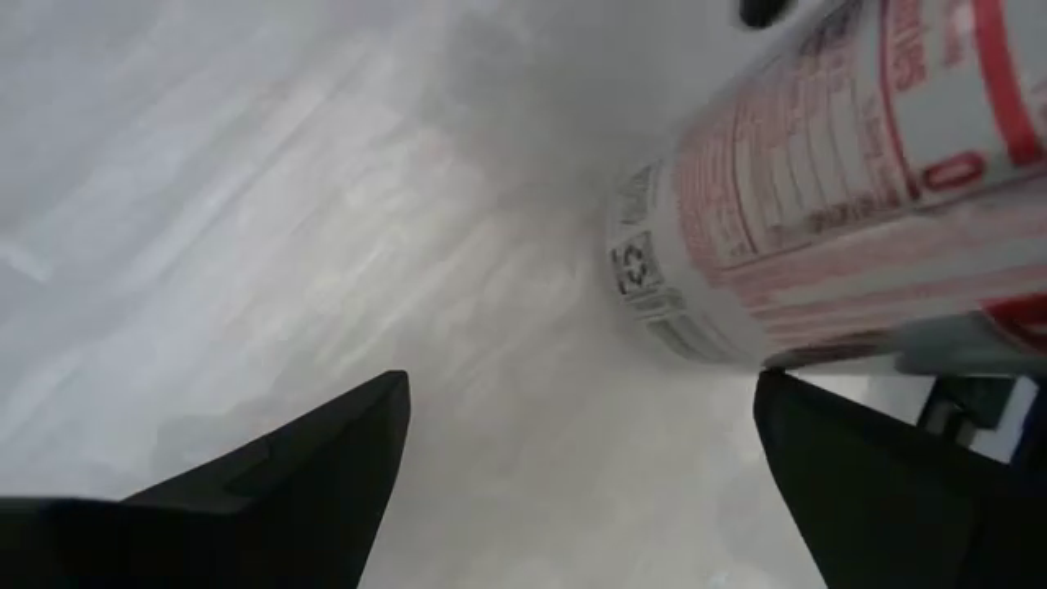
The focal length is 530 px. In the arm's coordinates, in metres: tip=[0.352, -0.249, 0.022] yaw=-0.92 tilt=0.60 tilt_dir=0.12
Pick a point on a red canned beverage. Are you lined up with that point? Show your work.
Red canned beverage: at (826, 238)
Going straight down, the gripper lands at: (529, 390)
Error right in the image: about 0.020 m
Error up in the image: about 0.023 m
Image right, in the arm's axes = (cos(yaw), sin(yaw)) = (cos(-0.92), sin(-0.92)) = (0.606, -0.796)
Image up, in the arm's axes = (-sin(yaw), cos(yaw)) = (0.796, 0.606)
Move = error right * image right + error up * image up = 0.020 * (0.606, -0.796) + 0.023 * (0.796, 0.606) = (0.030, -0.002) m
Goal = tip + move = (0.352, -0.249) + (0.030, -0.002) = (0.382, -0.251) m
Distance to move = sqrt(0.030^2 + (-0.002)^2) = 0.030 m
Lined up (within 0.02 m)? 0.030 >= 0.02, so no
